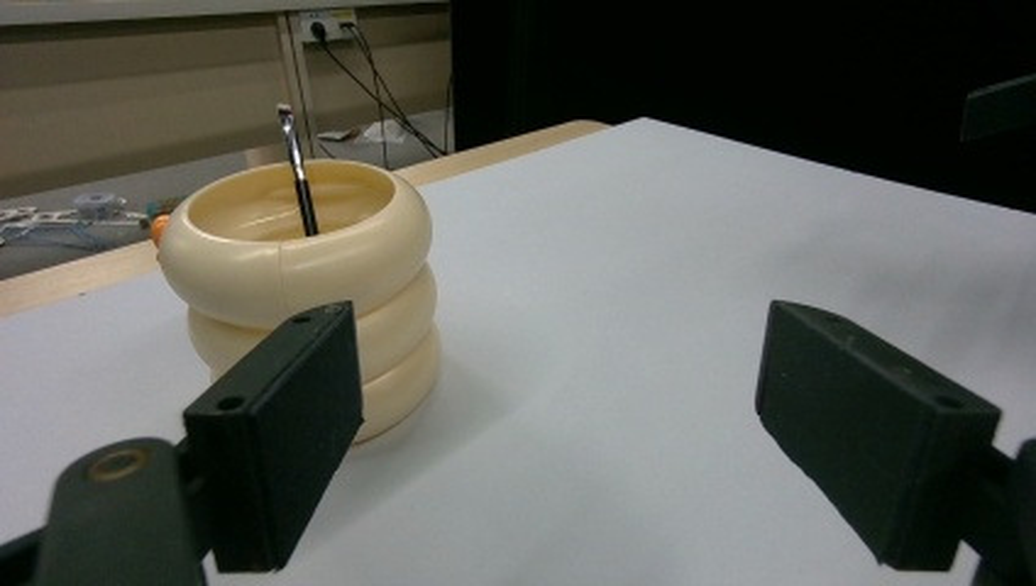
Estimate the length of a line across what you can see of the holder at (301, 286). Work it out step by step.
Physical span ~ 9.2 cm
Edges: (189, 311), (435, 294)
Span in the image = sqrt((435 - 189)**2 + (311 - 294)**2) = 247 px
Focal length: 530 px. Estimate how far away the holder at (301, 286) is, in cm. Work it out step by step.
Distance from the camera = focal length * physical span / span in the image = 530 * 9.2 / 247 = 19.7 cm
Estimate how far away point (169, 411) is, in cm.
24.3
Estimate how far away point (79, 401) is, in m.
0.246
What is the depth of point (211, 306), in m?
0.183
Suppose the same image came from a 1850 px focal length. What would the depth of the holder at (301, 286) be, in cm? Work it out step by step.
Distance from the camera = focal length * physical span / span in the image = 1850 * 9.2 / 247 = 68.9 cm
